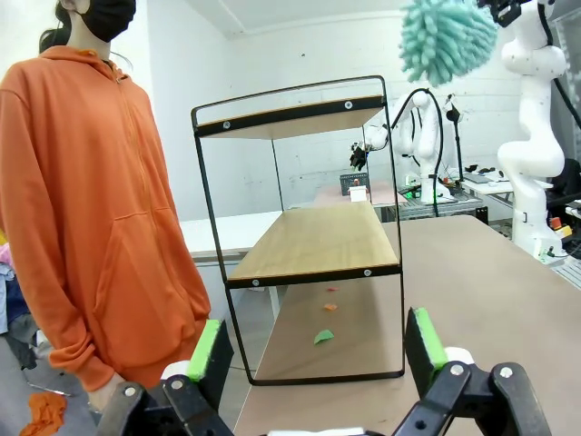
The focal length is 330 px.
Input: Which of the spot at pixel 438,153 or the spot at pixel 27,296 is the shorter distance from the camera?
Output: the spot at pixel 27,296
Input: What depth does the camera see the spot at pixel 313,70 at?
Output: about 11 feet
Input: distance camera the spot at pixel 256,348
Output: about 6 feet
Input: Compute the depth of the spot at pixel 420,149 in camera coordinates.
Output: about 6 feet
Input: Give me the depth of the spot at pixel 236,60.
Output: about 11 feet
